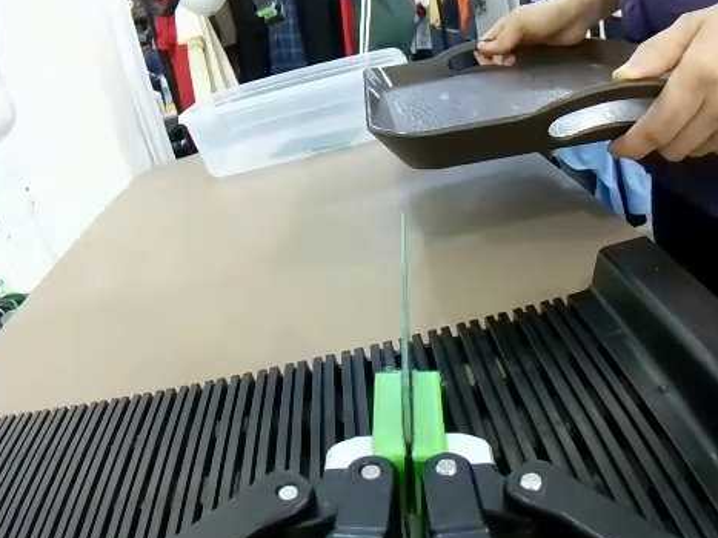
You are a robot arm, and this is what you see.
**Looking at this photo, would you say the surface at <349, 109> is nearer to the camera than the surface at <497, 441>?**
no

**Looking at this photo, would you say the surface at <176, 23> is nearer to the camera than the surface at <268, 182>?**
no

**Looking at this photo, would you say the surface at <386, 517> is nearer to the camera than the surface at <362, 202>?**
yes

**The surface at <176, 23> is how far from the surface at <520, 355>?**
Estimated: 195.1 cm.

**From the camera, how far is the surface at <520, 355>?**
26.4 cm.

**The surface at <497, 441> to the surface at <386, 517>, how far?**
Best guess: 13.8 cm.

